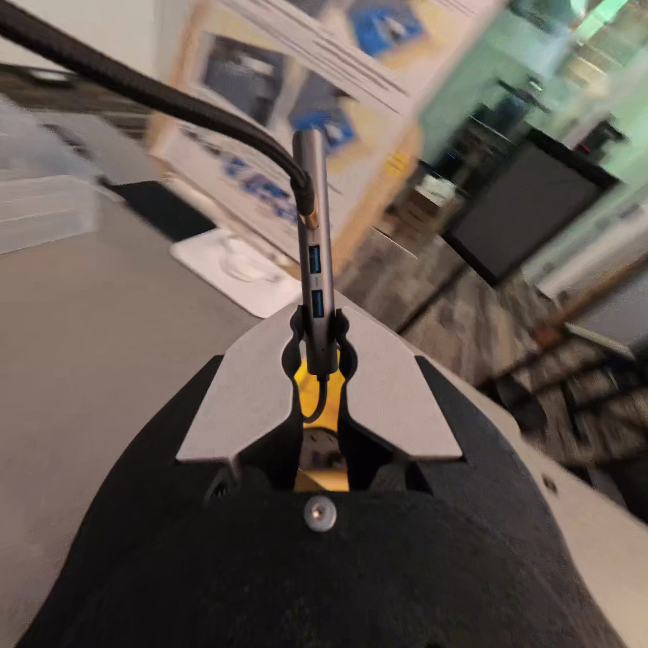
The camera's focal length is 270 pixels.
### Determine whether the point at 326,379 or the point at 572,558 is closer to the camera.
The point at 326,379 sits closer.

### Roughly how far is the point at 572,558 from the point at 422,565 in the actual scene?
Around 65.2 cm.

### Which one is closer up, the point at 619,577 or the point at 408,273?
Pretty sure it's the point at 619,577.

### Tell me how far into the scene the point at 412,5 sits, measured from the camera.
The depth is 29.0 cm.

